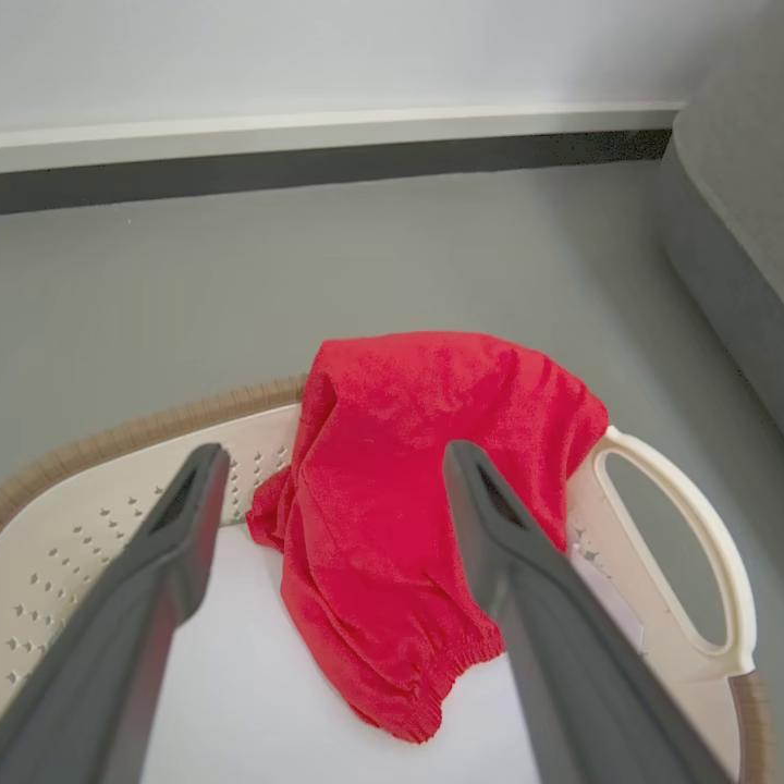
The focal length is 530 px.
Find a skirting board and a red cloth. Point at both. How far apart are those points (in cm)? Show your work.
Skirting board: pixel (272, 137), depth ≈ 44.6 cm
Red cloth: pixel (417, 390), depth ≈ 22.7 cm
Gap across the image ≈ 24.0 cm
Depth gap = 44.6 − 22.7 = 21.9 cm
Straight-line distance = √(gap across the image² + depth gap²) = √(24.0² + 21.9²) = 32.5 cm
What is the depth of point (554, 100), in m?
0.52
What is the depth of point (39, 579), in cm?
23.7
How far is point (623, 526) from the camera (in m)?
0.25
